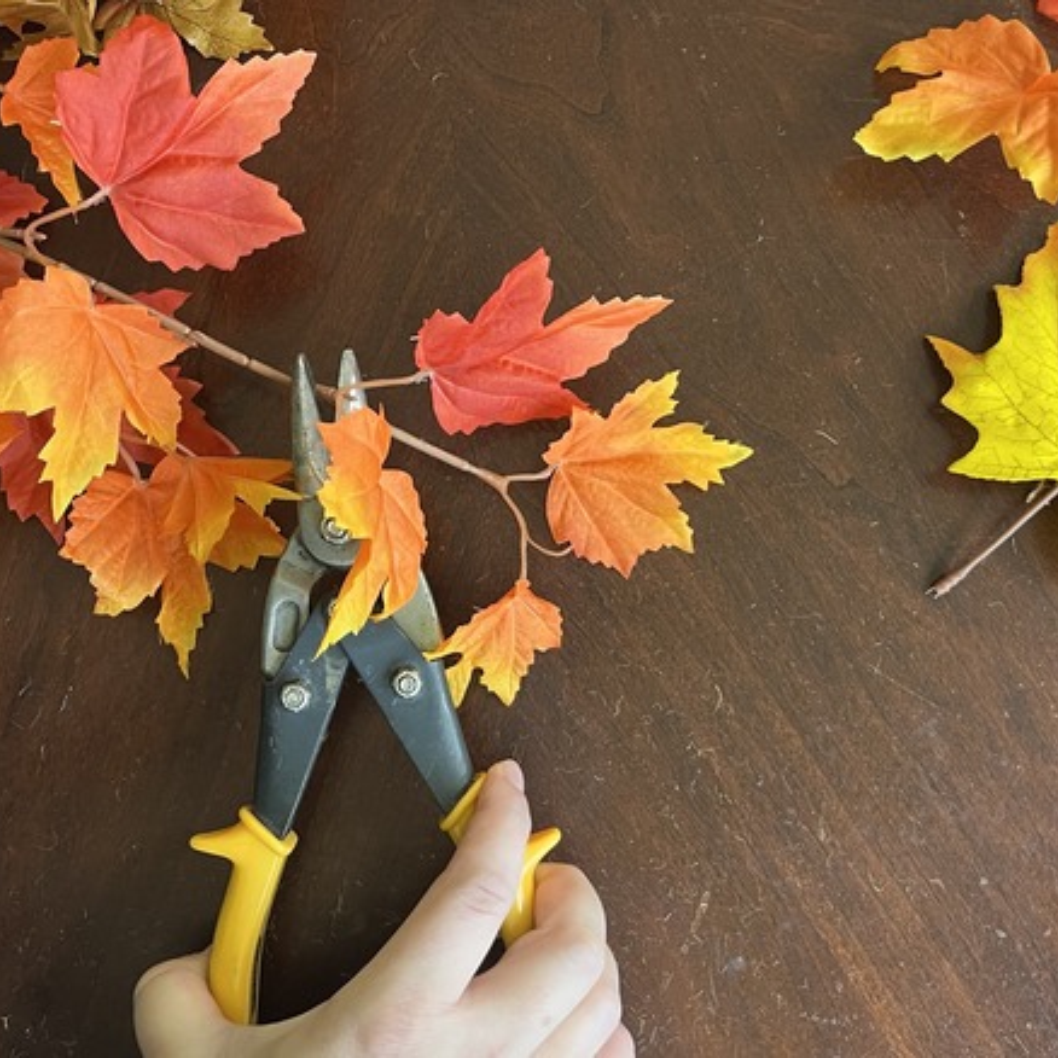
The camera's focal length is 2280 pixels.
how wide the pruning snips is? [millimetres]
86
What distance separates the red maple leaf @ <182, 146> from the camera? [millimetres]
601
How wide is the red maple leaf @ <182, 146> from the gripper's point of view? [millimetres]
67
